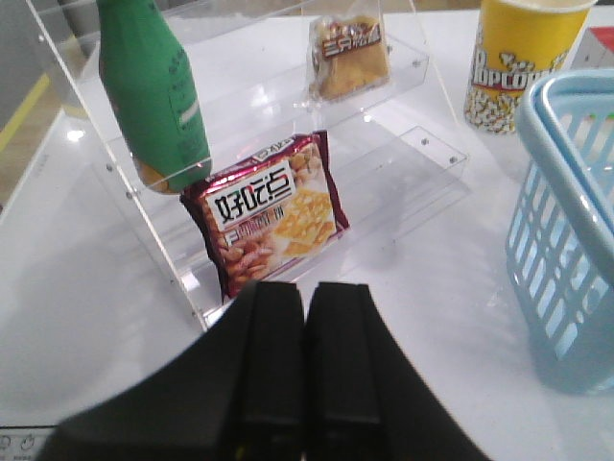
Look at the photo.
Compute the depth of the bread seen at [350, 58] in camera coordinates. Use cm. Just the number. 46.3
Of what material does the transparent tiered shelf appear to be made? Clear plastic or acrylic
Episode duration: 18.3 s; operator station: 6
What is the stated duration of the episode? The stated duration of the episode is 18.3 s.
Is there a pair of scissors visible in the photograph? No, there is no pair of scissors visible in the photograph.
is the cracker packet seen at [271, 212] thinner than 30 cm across yes
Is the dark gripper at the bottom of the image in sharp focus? The dark gripper appears blurred rather than sharply focused.
